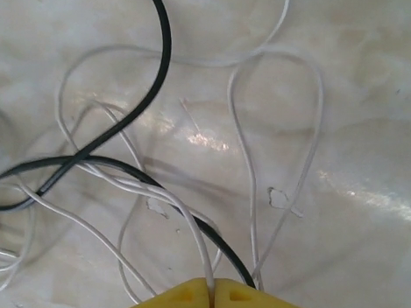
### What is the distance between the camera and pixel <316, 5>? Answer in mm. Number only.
132

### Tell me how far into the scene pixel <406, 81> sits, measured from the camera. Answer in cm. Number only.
12.6

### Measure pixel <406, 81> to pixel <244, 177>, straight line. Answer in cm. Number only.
6.9

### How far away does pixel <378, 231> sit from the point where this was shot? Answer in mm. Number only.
129

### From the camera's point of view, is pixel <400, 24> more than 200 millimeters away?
No.

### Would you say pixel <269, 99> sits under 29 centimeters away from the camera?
Yes.

